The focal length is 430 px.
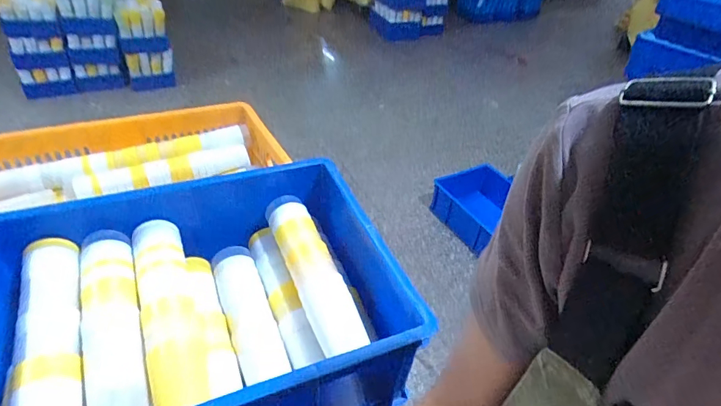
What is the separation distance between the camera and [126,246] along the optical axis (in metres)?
0.59

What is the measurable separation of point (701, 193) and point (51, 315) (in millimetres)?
594

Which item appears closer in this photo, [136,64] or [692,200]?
[692,200]

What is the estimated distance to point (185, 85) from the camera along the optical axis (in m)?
2.33

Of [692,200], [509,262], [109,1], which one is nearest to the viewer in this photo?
[692,200]

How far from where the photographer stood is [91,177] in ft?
2.91

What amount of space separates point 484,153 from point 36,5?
2.25 metres

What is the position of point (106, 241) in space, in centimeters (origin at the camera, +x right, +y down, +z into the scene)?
(-33.3, 5.0, 56.9)

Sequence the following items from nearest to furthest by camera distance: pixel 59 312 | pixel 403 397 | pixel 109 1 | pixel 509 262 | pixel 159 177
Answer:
pixel 509 262 < pixel 59 312 < pixel 403 397 < pixel 159 177 < pixel 109 1

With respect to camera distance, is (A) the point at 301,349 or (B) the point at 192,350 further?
(A) the point at 301,349

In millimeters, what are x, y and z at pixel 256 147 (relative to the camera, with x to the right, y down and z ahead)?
(-260, -139, 1089)

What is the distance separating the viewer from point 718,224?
0.586ft

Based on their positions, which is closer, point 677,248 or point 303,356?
point 677,248

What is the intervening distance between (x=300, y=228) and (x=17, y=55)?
214.8 centimetres

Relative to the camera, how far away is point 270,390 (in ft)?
1.32

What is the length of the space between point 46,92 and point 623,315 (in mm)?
2574

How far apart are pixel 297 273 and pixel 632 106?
1.464ft

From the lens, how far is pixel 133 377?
45.4 cm

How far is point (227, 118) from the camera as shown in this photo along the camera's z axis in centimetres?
103.7

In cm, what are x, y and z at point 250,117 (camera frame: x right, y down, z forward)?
(-26.9, -20.8, 105.4)

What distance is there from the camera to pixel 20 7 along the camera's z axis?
1.92m

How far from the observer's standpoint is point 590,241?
0.22 meters

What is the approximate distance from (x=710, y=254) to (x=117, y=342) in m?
0.52
